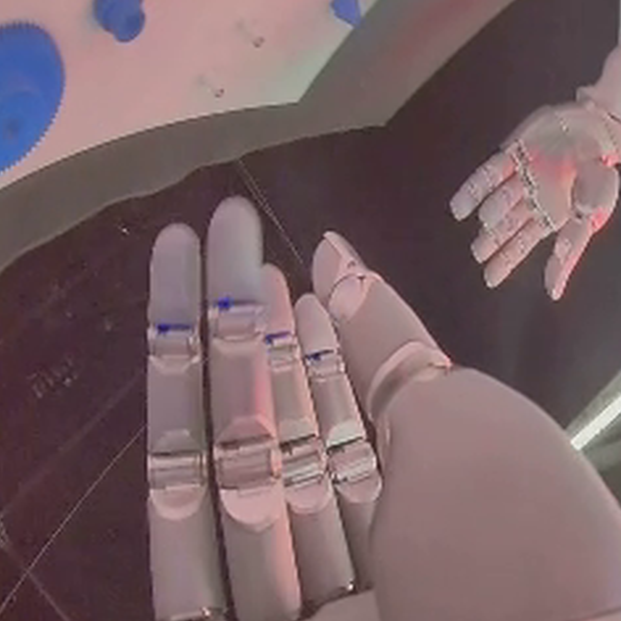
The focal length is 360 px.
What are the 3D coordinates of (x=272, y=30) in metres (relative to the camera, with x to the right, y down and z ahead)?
(-0.034, -0.147, 0.217)

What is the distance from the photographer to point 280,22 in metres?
0.216

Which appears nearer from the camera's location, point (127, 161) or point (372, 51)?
point (127, 161)

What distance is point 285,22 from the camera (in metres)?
0.220

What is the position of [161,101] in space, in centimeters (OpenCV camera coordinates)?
(-9.2, -9.8, 19.8)

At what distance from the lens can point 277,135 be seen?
379 mm

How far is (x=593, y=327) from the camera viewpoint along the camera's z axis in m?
0.933

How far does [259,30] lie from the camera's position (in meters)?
0.209

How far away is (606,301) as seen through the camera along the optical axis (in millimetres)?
892

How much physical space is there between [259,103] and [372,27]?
0.399 feet

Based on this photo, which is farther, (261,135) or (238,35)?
(261,135)

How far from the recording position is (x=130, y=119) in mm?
188

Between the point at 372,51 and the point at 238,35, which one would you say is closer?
the point at 238,35

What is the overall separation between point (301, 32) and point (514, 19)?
59.7cm

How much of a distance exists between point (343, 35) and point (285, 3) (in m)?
0.102

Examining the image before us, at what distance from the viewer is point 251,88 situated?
0.866 ft

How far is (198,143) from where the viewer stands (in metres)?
0.272

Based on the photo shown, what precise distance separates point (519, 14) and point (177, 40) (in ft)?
2.344

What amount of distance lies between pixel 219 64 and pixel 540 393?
123.3cm

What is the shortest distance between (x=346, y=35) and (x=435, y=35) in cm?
22.1

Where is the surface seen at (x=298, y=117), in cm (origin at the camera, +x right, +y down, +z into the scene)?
(-2.0, -16.7, 37.7)
